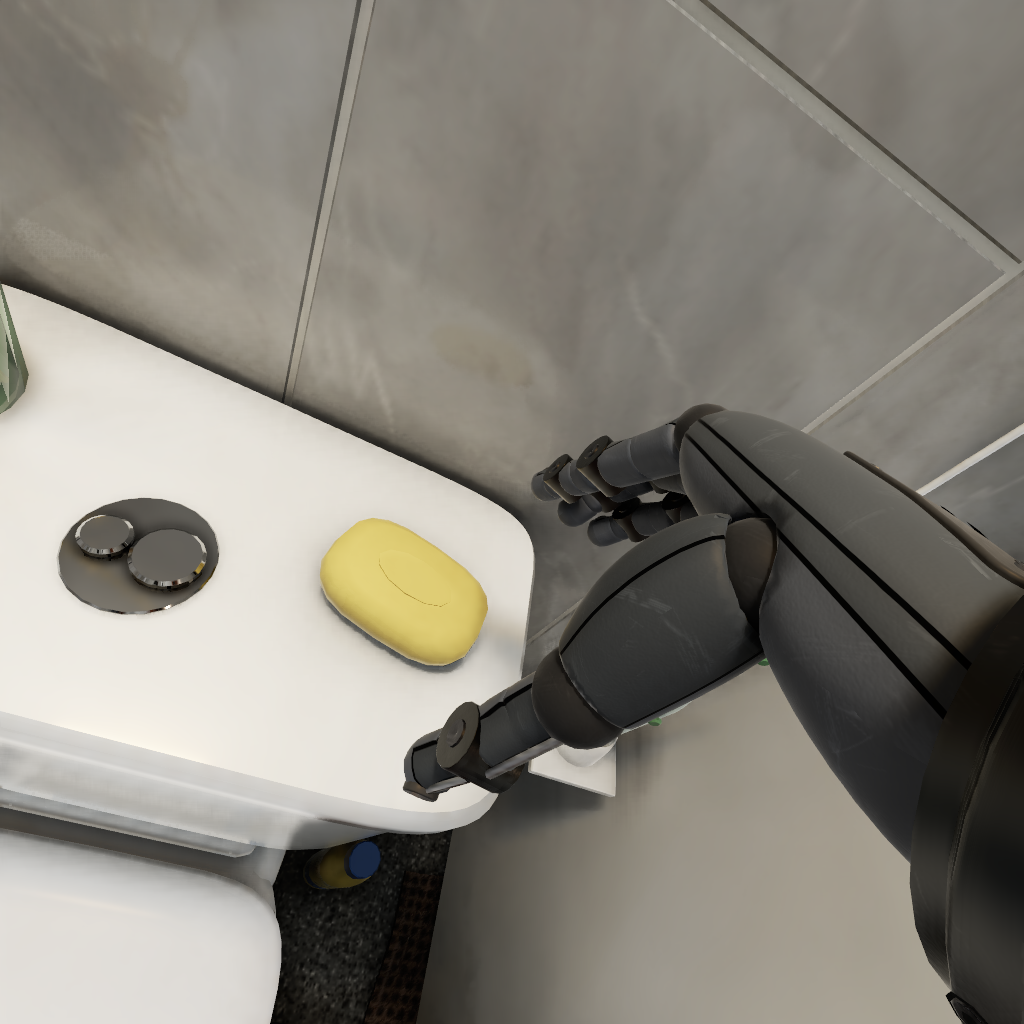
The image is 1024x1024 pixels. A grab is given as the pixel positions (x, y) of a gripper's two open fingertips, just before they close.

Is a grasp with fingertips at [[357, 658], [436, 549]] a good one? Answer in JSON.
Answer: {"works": true}

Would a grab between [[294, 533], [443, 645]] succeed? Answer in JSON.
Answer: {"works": false, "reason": "finger_hits_object"}

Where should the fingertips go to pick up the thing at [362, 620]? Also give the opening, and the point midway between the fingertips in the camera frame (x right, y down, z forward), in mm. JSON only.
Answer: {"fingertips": [[319, 551], [471, 655]], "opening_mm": 90, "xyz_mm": [-56, 45, 252]}

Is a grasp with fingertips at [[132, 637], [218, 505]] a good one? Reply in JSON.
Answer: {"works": true}

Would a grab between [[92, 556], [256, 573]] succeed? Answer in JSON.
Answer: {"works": false, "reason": "finger_hits_object"}

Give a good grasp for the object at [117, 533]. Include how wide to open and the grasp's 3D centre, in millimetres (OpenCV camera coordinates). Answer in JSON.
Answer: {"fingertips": [[129, 604], [192, 519]], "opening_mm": 45, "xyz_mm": [-149, 20, 219]}

